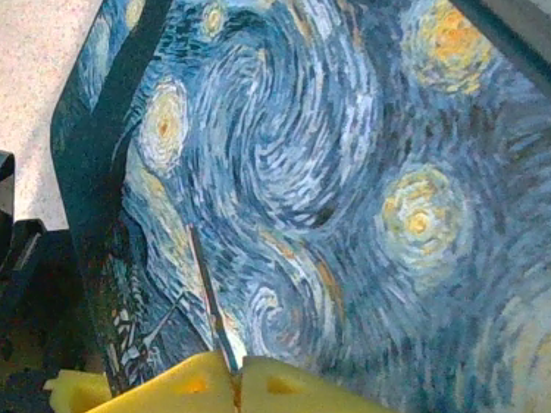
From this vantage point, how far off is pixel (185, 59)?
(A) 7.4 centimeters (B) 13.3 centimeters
(B)
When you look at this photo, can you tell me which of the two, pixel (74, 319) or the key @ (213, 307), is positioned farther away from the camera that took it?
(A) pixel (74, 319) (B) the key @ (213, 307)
(A)
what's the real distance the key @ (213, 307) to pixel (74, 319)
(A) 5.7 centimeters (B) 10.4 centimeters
(B)
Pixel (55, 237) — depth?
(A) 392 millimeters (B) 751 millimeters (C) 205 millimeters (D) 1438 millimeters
(C)
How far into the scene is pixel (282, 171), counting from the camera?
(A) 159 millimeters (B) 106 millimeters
(B)
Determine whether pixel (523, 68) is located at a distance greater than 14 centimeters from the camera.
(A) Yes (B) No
(B)
